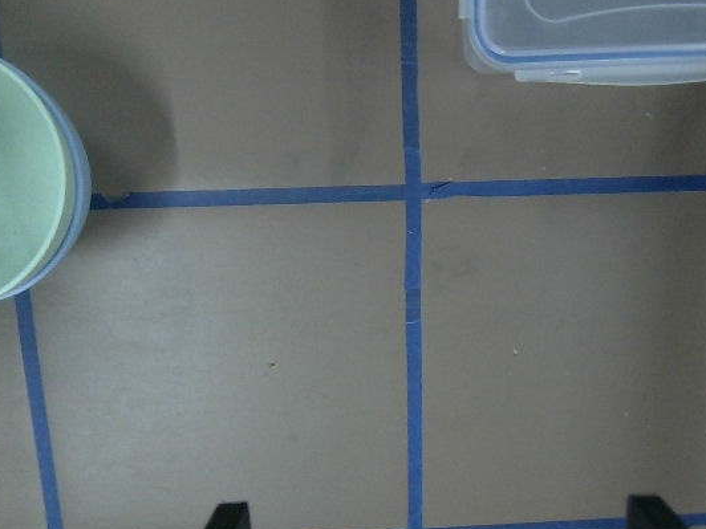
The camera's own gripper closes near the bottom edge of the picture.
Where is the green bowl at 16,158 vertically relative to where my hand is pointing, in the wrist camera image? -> up by 11 cm
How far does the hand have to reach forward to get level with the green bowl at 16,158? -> 21 cm
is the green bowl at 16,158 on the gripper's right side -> no
